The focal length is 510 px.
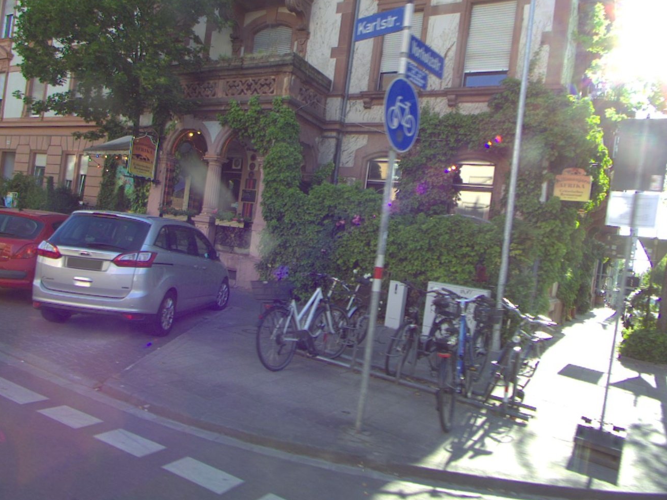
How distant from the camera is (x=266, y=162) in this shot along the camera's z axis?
12.0 meters

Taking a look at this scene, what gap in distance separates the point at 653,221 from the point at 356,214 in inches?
262

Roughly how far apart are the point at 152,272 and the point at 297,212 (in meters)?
5.22

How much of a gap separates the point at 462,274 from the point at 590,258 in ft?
52.8

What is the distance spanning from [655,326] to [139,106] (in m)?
13.5

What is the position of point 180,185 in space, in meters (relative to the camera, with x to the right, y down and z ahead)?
(-5.14, -2.08, 16.79)

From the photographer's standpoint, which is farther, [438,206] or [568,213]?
[438,206]

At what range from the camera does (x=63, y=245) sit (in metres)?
6.50

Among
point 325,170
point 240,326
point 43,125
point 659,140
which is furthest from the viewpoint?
point 43,125

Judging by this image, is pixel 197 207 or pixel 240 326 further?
pixel 197 207

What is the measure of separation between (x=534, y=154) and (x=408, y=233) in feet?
10.5

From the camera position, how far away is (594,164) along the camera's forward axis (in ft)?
36.4

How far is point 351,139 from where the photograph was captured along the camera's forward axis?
13745 mm

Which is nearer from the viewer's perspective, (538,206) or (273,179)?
(538,206)

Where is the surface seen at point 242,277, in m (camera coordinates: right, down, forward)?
(-2.27, 0.67, 12.59)

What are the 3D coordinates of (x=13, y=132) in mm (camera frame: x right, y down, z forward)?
(-14205, -5048, 22082)

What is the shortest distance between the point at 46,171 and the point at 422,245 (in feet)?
57.4

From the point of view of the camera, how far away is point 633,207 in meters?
4.65

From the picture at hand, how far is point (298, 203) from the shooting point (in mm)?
11425

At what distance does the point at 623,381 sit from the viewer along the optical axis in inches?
321

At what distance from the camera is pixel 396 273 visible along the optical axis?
1045 centimetres

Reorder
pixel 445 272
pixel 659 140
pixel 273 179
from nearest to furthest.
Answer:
pixel 659 140 < pixel 445 272 < pixel 273 179

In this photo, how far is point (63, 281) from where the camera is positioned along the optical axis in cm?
645
